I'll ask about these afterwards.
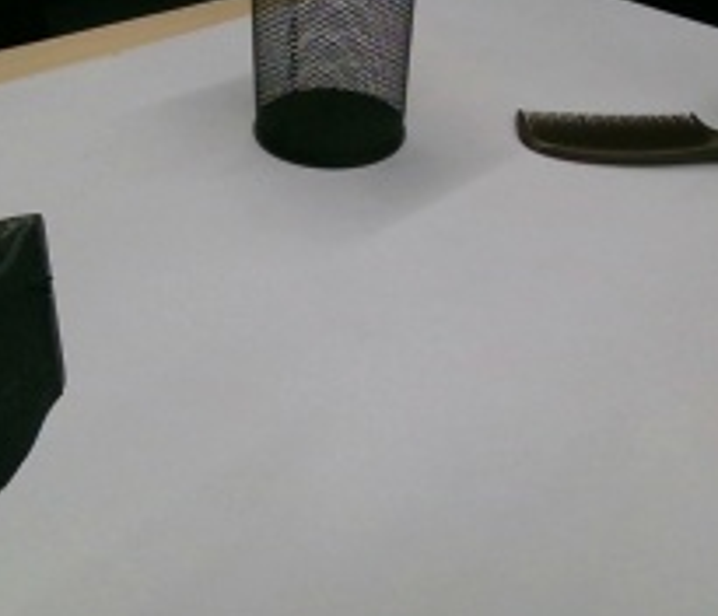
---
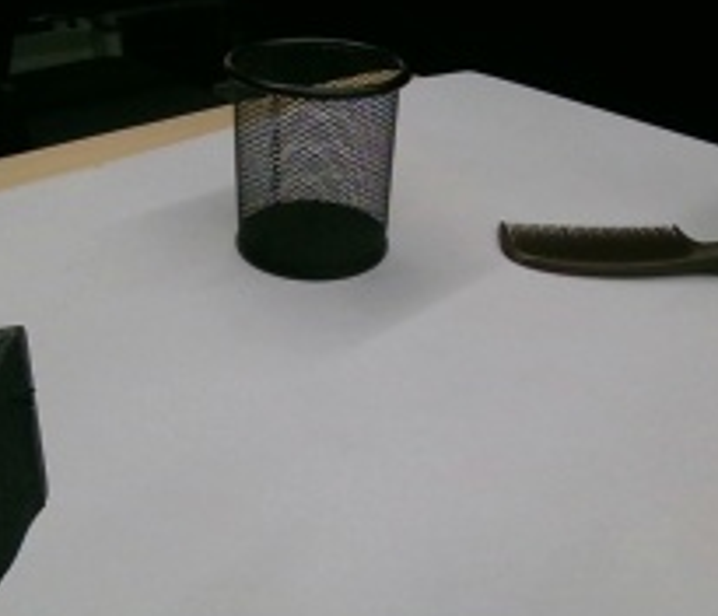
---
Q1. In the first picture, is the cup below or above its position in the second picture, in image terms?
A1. above

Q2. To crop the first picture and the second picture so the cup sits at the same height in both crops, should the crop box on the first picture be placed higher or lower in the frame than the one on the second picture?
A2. higher

